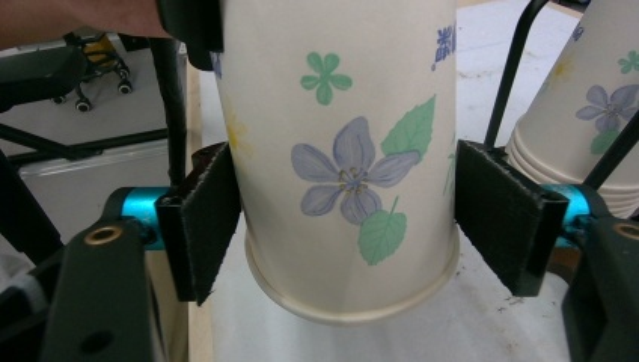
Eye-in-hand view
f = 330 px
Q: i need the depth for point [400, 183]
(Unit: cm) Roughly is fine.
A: 8 cm or so.
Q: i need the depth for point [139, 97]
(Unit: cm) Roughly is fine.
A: 173 cm or so.
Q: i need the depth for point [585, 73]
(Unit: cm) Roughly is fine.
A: 14 cm or so.
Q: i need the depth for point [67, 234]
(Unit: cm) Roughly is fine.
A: 109 cm or so.
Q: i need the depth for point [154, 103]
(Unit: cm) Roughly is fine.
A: 167 cm or so.
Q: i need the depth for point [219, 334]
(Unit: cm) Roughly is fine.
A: 18 cm or so.
